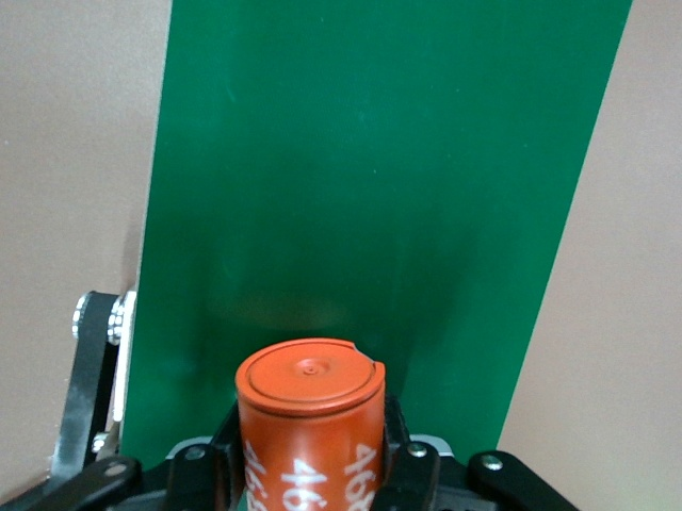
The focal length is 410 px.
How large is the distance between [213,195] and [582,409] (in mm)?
275

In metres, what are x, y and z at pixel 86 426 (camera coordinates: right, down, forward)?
(-0.099, 0.064, 0.157)

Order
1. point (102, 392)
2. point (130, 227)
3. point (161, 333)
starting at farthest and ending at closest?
1. point (130, 227)
2. point (102, 392)
3. point (161, 333)

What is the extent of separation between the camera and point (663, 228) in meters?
0.256

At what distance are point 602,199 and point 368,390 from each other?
0.683 feet

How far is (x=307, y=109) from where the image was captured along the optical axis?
12.9cm

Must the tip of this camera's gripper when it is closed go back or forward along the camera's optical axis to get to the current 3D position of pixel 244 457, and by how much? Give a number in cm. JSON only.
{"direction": "back", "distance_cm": 3.2}

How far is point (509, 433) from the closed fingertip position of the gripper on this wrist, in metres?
0.164

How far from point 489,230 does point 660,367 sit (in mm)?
226

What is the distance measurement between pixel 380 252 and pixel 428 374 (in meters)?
0.053

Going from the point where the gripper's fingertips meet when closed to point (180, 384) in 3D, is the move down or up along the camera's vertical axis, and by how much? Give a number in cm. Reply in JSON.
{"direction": "up", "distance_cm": 1.9}

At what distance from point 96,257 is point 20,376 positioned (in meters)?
0.069

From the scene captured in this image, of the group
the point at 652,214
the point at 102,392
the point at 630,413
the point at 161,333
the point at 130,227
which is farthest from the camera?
the point at 630,413

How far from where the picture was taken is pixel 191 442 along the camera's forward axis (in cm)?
14.4

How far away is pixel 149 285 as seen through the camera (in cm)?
13.2

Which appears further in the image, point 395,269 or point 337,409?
point 395,269

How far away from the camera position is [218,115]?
0.409 feet

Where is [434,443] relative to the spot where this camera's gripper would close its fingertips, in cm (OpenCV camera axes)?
(4.5, 0.9, -0.4)

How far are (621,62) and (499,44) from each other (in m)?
0.141

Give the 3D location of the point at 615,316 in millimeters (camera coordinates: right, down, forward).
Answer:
(174, 36, 263)

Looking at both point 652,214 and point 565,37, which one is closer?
point 565,37

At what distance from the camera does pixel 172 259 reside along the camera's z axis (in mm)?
131

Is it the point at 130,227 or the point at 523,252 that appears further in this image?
the point at 130,227

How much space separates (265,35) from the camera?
122 mm

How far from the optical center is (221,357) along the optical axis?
5.58 inches

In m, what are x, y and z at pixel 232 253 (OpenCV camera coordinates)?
(-0.036, -0.002, 0.135)

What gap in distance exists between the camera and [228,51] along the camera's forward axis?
0.121 metres
